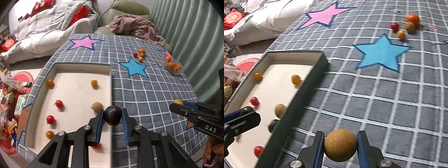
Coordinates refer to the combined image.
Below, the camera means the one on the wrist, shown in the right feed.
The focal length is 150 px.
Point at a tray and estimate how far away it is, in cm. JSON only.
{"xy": [305, 88], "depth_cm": 26.8}
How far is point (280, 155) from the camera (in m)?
0.228
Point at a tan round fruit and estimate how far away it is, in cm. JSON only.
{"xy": [340, 145], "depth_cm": 10.2}
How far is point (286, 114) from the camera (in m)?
0.237
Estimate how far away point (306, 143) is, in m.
0.227
